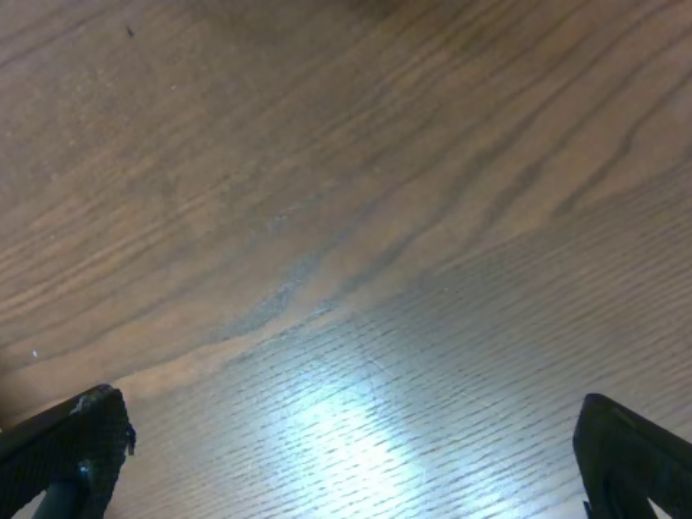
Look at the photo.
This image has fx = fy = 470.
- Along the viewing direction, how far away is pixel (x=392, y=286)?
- 244 millimetres.
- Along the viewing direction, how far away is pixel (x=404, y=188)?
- 234 millimetres.
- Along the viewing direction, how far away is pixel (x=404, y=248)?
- 240 millimetres.
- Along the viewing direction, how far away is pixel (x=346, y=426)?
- 260 millimetres.
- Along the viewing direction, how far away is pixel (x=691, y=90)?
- 217 millimetres.
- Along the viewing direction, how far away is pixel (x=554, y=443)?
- 253 millimetres.
